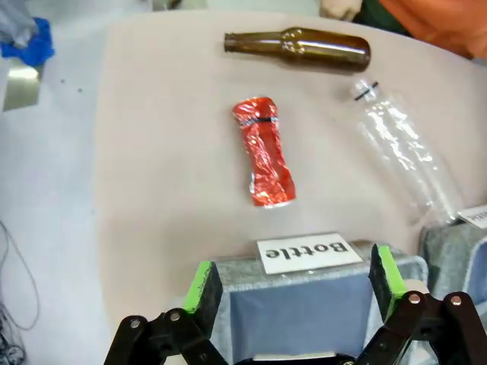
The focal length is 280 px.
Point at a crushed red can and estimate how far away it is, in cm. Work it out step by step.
Pixel: (272, 189)
Opposite edges: (251, 98), (276, 206)
Apparent size = √((276 − 251)² + (206 − 98)²) = 111 px
Real size ≈ 12.3 cm
Depth = focal length × real size / apparent size = 280 × 12.3 / 111 = 31.0 cm
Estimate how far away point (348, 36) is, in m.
0.315
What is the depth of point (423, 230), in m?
0.376
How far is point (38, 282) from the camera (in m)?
0.813
